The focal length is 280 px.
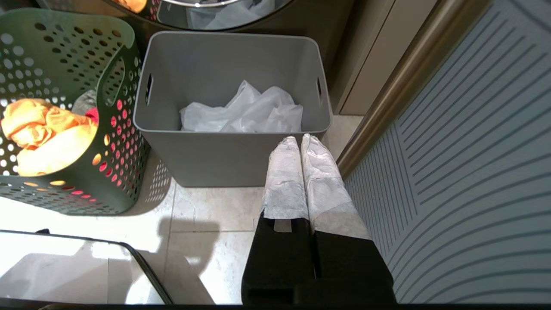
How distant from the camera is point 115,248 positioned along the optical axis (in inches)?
17.21

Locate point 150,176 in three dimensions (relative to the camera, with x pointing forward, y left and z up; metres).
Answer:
(0.741, 0.338, -0.057)

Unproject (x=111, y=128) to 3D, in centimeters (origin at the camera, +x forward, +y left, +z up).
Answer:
(50.8, 30.3, 5.0)

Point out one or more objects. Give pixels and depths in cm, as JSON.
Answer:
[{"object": "grey bin", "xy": [224, 159], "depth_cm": 58.7}, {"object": "ribbed grey panel", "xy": [452, 172], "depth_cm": 26.6}]

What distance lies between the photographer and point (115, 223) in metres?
0.670

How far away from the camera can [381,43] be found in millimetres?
643

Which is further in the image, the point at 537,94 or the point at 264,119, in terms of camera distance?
the point at 264,119

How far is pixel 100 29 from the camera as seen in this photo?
1.952ft

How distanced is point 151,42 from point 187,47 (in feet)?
0.249

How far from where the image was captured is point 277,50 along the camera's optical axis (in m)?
0.643

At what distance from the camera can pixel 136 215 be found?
2.249 feet

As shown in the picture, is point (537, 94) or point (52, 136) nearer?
point (537, 94)

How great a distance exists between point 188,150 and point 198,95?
256 millimetres

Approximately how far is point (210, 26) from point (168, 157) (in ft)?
0.952

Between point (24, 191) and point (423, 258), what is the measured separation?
0.616 m

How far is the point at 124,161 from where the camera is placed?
1.916 ft

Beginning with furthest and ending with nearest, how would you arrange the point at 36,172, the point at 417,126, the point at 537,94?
1. the point at 36,172
2. the point at 417,126
3. the point at 537,94

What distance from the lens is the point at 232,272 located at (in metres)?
0.644
